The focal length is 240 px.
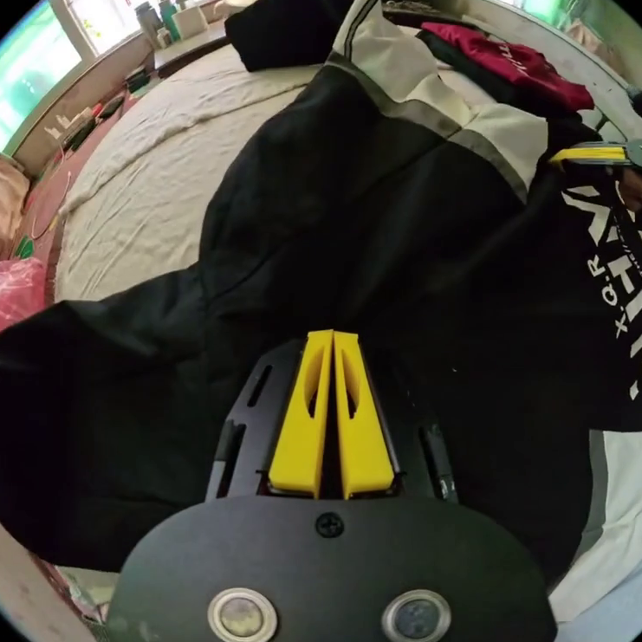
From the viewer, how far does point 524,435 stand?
0.124 m

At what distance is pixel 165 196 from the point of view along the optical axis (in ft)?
0.741

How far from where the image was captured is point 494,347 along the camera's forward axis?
14.4 cm

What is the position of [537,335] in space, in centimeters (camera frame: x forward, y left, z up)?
(14.0, -16.4, -0.9)

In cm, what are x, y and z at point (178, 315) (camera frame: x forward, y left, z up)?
(15.1, 9.8, 0.5)

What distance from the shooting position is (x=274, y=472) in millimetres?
60

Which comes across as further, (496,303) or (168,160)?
(168,160)

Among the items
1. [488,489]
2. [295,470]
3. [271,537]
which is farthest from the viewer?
[488,489]

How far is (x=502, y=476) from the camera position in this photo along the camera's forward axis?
0.118m

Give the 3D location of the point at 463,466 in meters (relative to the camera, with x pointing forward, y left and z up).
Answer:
(0.125, -0.093, -0.094)

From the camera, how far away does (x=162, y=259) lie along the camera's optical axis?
0.206 m

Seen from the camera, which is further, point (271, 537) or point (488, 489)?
point (488, 489)

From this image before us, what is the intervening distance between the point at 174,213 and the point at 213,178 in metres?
0.055

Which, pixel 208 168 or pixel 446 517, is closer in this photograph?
pixel 446 517

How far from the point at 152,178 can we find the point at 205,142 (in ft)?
0.266

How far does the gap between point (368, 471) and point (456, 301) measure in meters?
0.135

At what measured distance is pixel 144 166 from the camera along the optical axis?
0.247 meters

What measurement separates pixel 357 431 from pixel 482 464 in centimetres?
12.5

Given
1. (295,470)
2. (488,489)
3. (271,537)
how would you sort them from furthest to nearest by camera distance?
(488,489) → (295,470) → (271,537)

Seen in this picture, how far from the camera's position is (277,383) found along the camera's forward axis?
9.0 cm

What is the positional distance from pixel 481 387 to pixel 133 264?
0.329 metres

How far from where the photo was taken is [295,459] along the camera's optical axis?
6.3 cm

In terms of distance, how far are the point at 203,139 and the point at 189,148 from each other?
0.021m
